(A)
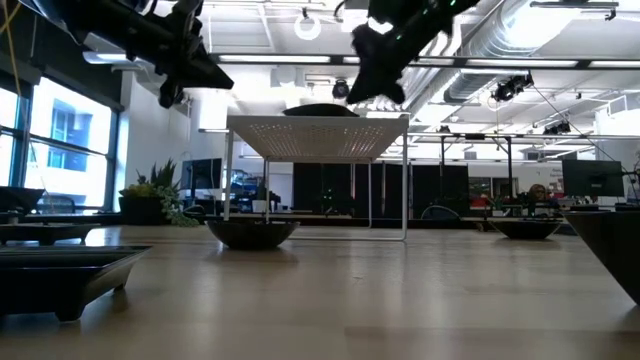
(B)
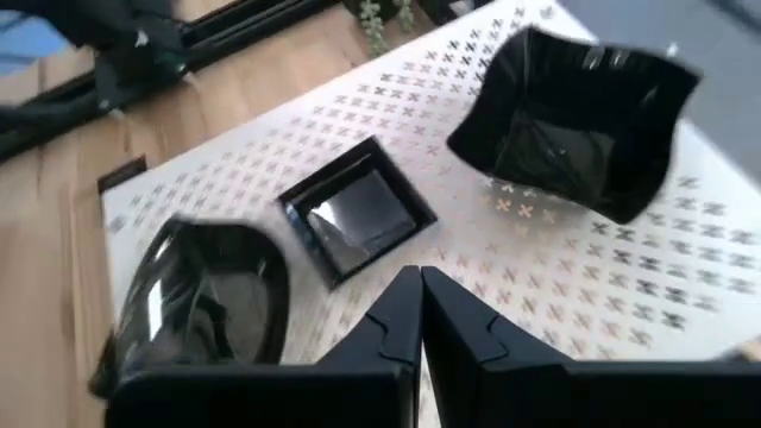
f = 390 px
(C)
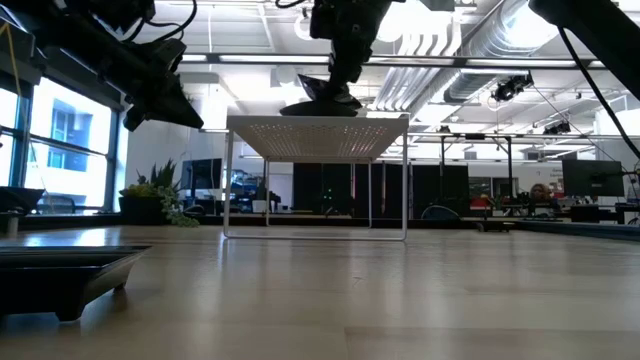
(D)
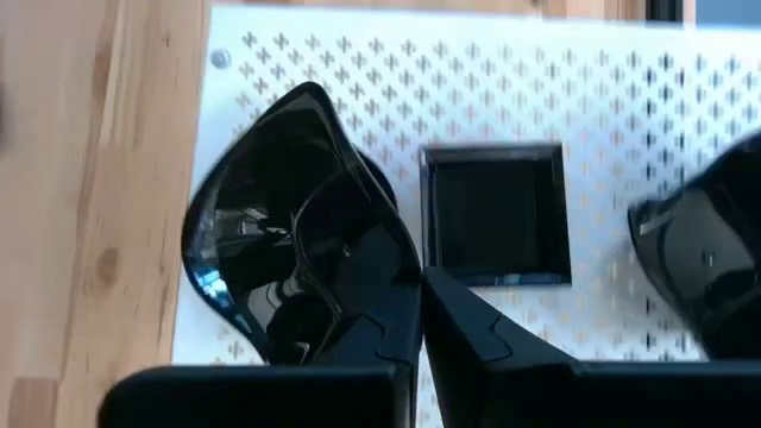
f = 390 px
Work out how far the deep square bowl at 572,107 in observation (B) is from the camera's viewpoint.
197 millimeters

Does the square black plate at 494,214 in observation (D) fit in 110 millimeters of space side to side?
Yes

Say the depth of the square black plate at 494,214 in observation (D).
175 millimeters

